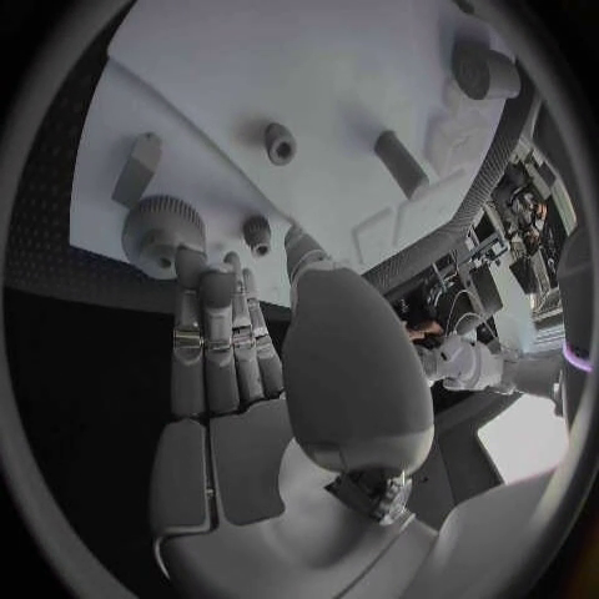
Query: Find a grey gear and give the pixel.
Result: (164, 230)
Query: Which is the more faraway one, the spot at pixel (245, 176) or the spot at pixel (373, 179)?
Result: the spot at pixel (373, 179)
